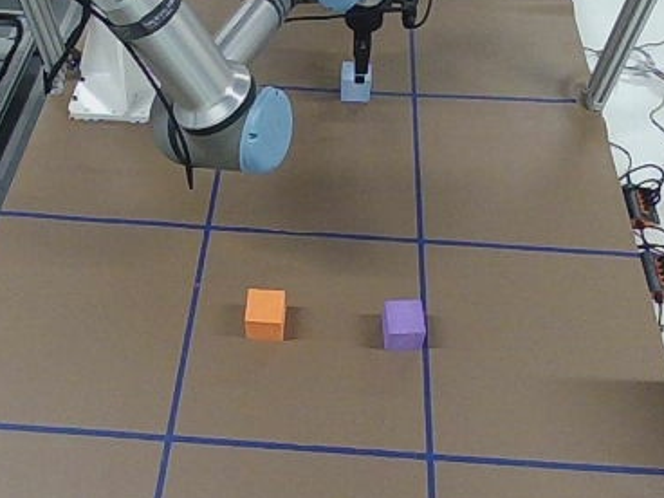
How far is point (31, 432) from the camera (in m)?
1.02
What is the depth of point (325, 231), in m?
1.24
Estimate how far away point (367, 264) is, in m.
1.20
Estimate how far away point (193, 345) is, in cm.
111.1
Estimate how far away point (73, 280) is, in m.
1.18
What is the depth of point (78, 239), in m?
1.23
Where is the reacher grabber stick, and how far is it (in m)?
(641, 60), 1.678 m
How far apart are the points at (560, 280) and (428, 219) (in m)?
0.26
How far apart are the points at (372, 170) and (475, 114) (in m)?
0.28
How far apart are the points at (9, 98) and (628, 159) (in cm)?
216.1
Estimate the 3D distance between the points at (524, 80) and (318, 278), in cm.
70.8
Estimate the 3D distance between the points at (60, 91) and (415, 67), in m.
0.79
